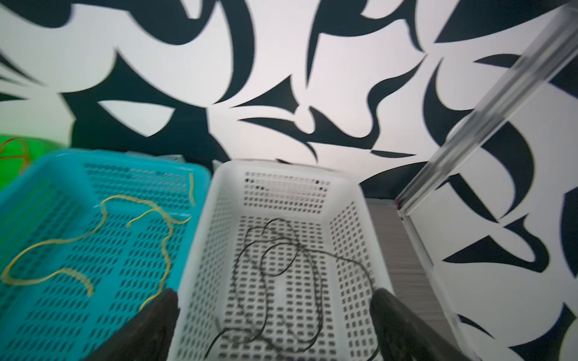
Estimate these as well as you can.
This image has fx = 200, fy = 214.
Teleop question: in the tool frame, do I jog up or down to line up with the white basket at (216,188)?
down
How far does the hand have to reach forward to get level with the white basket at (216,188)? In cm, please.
~22.4 centimetres
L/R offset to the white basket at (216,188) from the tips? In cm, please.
left 10.2 centimetres
